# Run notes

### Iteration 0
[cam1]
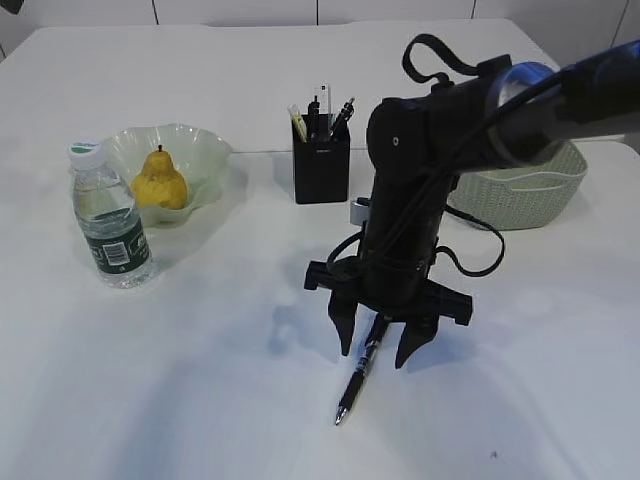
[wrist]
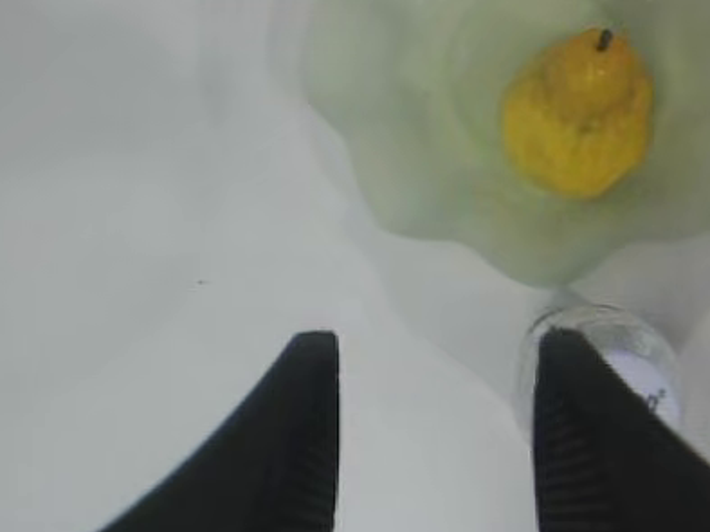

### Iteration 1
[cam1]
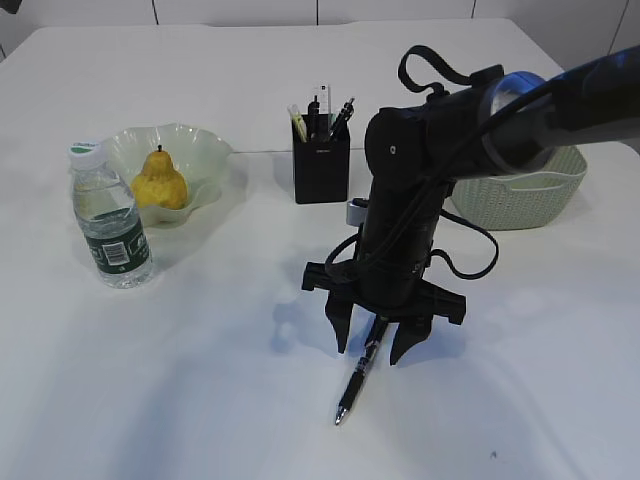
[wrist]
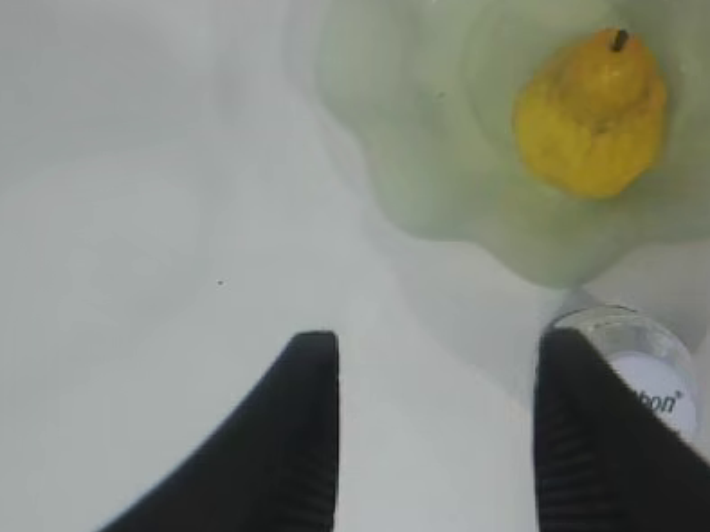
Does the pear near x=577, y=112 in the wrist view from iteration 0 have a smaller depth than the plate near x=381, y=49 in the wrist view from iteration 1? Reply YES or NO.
YES
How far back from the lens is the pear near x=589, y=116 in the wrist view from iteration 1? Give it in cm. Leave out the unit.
36.8
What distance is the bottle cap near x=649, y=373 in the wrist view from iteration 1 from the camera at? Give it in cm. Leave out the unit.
24.2
